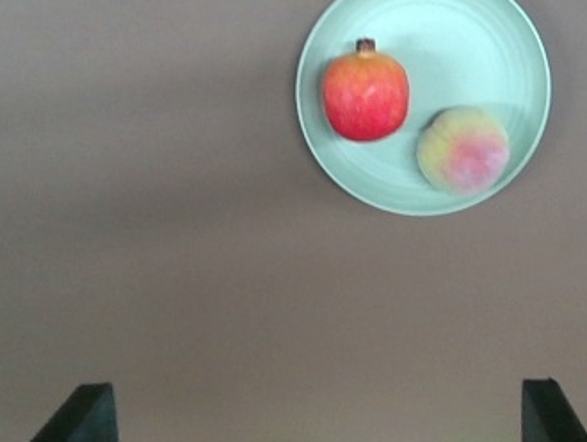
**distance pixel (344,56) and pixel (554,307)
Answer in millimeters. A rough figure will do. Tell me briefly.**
The estimated distance from pixel (554,307) to pixel (344,56) is 325 mm.

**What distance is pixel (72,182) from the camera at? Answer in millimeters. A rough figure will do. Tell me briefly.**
The photo places pixel (72,182) at a depth of 693 mm.

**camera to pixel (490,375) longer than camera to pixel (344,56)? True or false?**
True

